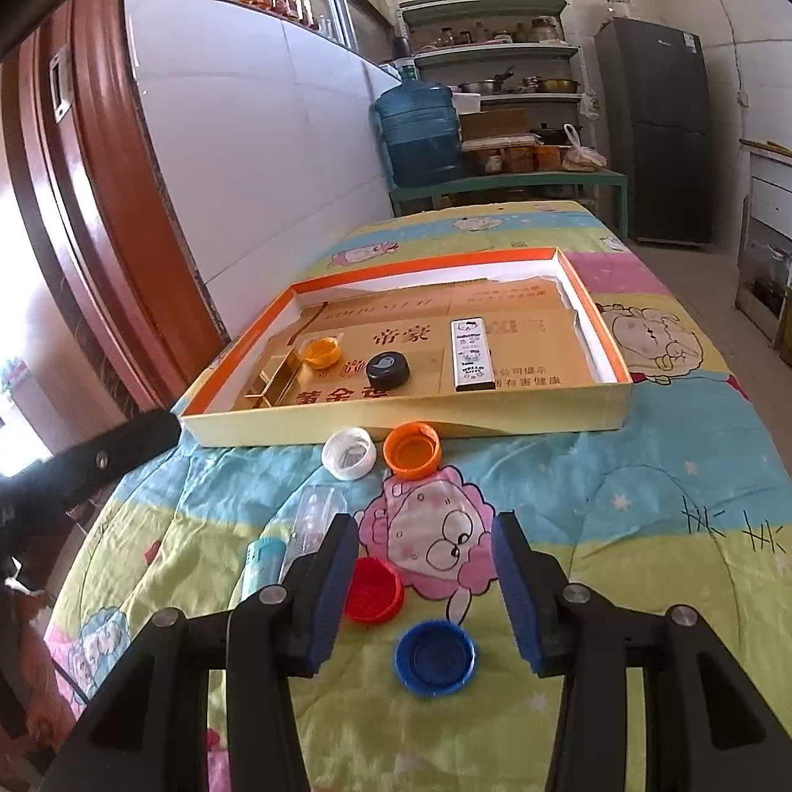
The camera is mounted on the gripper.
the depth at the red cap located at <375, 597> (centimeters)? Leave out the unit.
15.1
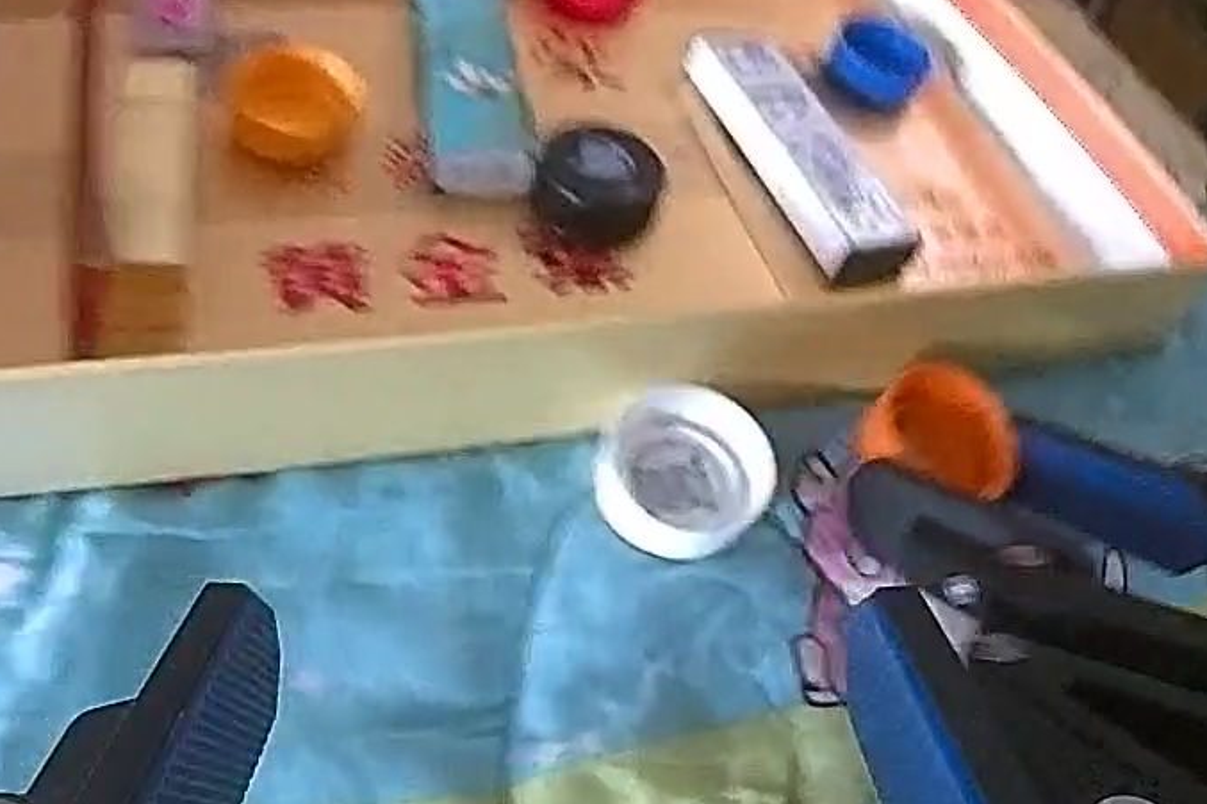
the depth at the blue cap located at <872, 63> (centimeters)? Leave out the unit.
31.9
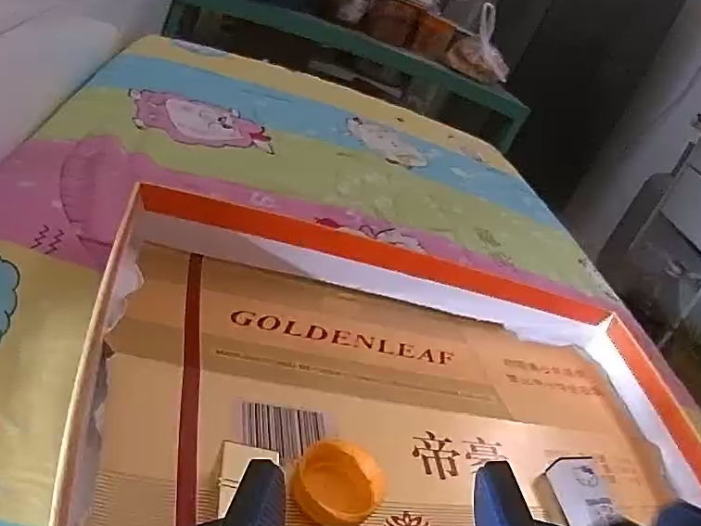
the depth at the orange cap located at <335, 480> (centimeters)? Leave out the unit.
18.8
